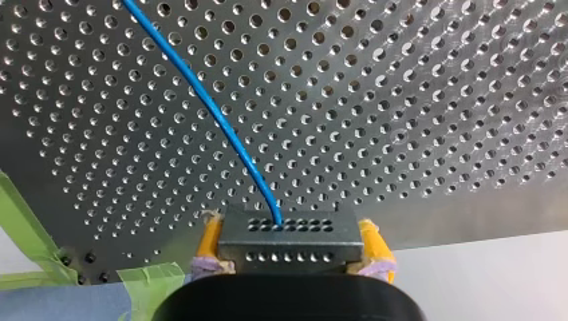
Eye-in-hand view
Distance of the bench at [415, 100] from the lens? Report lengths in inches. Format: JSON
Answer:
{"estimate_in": 11.6}
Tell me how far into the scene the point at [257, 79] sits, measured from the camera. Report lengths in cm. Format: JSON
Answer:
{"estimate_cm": 29.3}
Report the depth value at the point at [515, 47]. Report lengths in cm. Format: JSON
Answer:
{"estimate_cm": 27.0}
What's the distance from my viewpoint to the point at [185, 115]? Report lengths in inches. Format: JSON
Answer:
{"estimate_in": 12.3}
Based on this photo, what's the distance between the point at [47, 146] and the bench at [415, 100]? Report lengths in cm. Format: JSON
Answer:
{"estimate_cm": 29.9}
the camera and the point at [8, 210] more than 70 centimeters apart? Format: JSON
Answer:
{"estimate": false}
